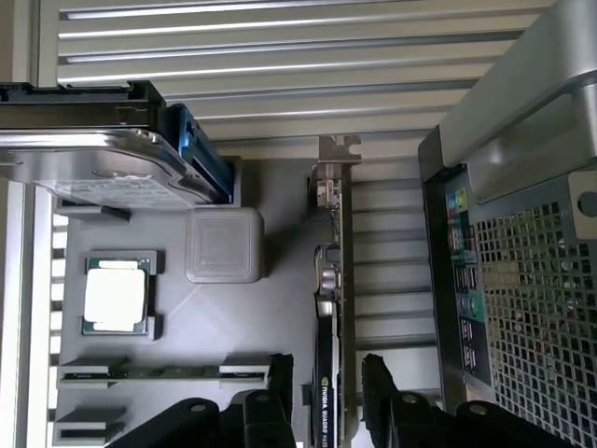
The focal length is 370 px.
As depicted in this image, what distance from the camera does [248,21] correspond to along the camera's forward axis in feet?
1.01

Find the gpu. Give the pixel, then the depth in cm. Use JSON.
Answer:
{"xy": [328, 280], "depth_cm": 20.2}

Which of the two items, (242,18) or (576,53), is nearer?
(576,53)

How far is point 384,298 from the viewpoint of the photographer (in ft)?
0.91

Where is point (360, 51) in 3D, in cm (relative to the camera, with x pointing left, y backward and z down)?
(-5.2, -30.1, -14.6)

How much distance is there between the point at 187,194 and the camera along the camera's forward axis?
8.45 inches

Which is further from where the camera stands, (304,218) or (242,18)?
(242,18)

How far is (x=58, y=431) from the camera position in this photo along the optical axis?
241mm

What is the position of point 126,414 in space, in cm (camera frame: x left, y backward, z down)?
(12.4, -26.2, 13.5)

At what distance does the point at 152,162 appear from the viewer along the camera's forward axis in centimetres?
15.7

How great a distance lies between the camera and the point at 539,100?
0.457ft

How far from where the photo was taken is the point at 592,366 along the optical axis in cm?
14.0

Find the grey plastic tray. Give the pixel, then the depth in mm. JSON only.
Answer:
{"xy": [233, 336], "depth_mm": 269}

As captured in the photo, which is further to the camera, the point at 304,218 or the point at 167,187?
the point at 304,218

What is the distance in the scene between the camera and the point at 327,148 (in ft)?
0.53

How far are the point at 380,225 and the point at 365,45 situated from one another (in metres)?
0.15

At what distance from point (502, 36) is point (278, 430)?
1.129 ft

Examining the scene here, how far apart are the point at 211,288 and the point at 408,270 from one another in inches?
5.86

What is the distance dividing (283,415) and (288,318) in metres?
0.18
